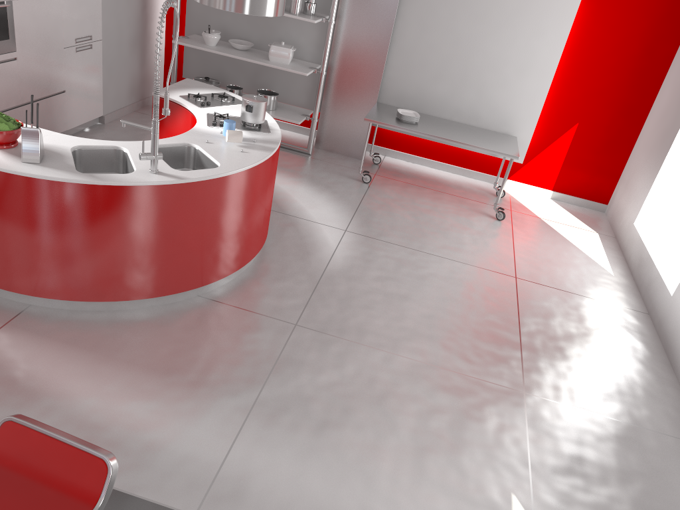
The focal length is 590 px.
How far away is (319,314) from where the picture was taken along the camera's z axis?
13.1ft

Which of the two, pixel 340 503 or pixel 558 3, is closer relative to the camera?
pixel 340 503

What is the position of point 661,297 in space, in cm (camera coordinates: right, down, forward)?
(257, 34, 470)

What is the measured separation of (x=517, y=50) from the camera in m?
5.93

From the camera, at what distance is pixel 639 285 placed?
5.21 m

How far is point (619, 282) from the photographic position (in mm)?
5255

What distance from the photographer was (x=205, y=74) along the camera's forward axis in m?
6.79

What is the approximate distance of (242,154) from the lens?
3846 mm

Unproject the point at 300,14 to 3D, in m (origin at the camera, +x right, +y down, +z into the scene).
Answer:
(-0.39, -2.37, 5.82)

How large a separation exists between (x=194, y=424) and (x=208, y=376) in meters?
0.35

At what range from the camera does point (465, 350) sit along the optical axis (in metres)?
3.94

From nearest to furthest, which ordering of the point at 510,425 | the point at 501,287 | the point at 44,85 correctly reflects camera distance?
1. the point at 510,425
2. the point at 501,287
3. the point at 44,85

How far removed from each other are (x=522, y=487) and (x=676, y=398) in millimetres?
1611

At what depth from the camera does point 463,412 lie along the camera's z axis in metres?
3.41

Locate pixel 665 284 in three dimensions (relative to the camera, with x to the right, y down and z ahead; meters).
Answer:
(2.60, 0.24, 4.70)

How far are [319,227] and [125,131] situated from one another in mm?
2568

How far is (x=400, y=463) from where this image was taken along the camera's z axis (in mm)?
2995

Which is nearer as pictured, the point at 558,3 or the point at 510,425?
the point at 510,425

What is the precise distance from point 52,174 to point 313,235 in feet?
7.44

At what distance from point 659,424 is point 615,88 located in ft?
12.7

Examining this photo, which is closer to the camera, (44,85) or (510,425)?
(510,425)

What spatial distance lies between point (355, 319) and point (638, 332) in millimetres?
2280

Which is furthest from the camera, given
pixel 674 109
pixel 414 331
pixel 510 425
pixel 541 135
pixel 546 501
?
pixel 541 135
